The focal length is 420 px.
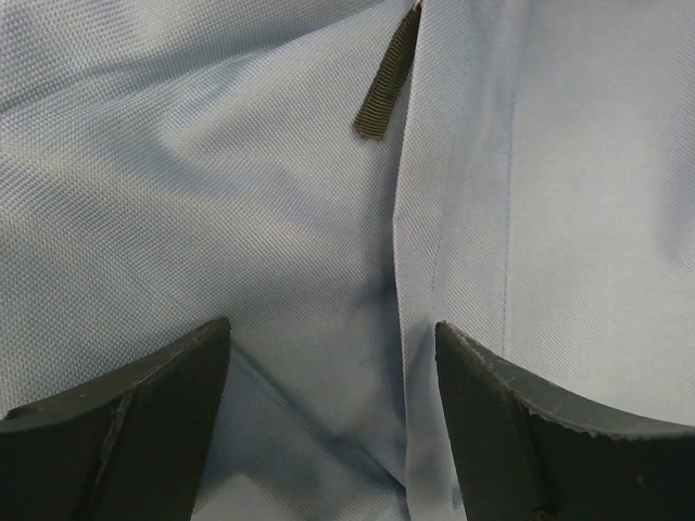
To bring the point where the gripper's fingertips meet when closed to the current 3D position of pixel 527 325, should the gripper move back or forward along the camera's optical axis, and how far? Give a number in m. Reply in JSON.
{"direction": "forward", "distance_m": 0.025}

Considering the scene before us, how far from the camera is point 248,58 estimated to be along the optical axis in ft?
0.451

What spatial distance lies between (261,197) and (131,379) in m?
0.070

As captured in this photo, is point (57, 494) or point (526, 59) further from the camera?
point (526, 59)

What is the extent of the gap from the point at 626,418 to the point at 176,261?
0.125m

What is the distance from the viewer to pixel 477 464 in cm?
10.1

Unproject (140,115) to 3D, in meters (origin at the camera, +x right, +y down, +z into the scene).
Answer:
(-0.066, -0.046, 0.129)

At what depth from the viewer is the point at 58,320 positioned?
126 mm

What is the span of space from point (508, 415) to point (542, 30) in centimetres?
15.5

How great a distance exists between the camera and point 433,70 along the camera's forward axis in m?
0.144

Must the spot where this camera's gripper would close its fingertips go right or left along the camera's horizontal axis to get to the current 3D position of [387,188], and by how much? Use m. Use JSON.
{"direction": "right", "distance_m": 0.020}

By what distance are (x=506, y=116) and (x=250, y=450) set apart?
159 mm

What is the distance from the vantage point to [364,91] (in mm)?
147

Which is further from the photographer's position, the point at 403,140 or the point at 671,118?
the point at 671,118

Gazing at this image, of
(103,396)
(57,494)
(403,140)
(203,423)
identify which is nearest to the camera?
(57,494)

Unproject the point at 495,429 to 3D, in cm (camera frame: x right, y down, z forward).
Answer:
(3.0, 3.5, 8.9)

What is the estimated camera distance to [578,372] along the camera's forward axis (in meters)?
0.174

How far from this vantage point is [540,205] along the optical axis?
17.3cm

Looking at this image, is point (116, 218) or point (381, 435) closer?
point (116, 218)

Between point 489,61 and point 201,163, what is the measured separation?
11.2 centimetres

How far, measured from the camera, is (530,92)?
169 mm

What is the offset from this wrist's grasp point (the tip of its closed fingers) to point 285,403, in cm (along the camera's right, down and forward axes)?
(-1.7, 2.6, 0.4)

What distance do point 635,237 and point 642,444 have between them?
160mm

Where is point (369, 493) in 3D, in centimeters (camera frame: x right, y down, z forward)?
(0.6, 8.6, 15.8)

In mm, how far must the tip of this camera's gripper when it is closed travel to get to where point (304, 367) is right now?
16

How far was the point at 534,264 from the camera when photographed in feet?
0.569

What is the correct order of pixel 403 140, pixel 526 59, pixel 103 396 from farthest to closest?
pixel 526 59 → pixel 403 140 → pixel 103 396
